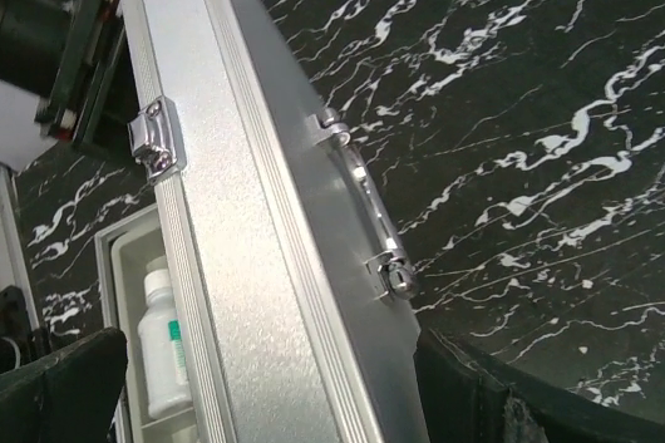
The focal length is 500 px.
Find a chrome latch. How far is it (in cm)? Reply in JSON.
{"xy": [149, 128], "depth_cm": 15.4}
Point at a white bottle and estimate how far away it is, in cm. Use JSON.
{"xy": [166, 383], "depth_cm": 30.6}
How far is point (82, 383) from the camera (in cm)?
11.7
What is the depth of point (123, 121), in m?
0.30
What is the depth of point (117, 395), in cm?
14.1
